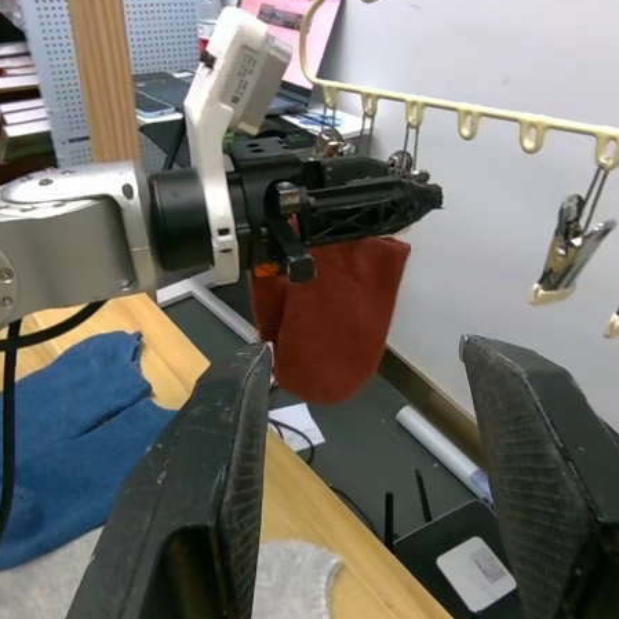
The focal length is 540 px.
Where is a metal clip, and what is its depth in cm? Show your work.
Position in the image: (575, 244)
Edges: (555, 228), (593, 253)
Apparent size = sqrt((593 - 555)^2 + (253 - 228)^2) = 45 px
Real size ≈ 2.0 cm
Distance = focal length * real size / apparent size = 540 * 2.0 / 45 = 24.0 cm
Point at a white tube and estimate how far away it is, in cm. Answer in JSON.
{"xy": [474, 479], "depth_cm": 107.4}
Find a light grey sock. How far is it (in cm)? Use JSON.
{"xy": [26, 597], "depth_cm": 29.7}
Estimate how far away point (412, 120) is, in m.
0.30
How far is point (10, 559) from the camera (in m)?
0.31
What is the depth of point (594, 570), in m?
0.06
